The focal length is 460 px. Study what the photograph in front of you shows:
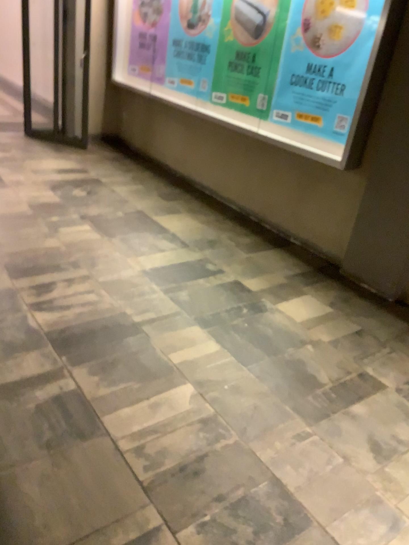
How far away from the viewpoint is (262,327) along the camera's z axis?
2.60 m

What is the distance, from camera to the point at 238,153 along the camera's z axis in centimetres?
430

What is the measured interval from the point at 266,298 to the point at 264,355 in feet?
1.94

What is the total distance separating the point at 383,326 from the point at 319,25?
2171 mm

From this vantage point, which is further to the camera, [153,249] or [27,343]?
[153,249]

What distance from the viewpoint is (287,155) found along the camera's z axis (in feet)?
12.4

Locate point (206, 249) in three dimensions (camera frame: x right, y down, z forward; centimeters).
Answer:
(2, -13, 337)

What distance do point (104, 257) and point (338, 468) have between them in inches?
75.2

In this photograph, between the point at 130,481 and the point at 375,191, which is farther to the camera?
the point at 375,191

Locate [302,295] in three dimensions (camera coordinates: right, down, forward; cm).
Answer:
(65, 19, 301)

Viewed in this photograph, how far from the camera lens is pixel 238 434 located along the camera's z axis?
189cm

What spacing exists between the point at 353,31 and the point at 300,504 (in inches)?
115

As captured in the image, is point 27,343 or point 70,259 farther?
point 70,259

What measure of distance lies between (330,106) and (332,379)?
79.6 inches

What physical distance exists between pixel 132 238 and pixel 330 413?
190cm

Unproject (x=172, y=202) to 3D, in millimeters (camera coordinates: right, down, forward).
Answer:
(-281, -580, 4117)

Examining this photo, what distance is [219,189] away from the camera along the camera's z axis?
15.0 feet

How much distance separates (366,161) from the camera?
3125 mm

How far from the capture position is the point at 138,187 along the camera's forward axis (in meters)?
4.25

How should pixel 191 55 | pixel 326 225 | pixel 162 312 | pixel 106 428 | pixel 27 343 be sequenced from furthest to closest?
pixel 191 55 > pixel 326 225 > pixel 162 312 > pixel 27 343 > pixel 106 428

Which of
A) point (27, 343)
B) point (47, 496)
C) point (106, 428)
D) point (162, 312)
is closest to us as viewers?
point (47, 496)

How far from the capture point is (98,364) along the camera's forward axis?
213 cm

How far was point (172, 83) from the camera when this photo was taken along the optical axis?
490 centimetres
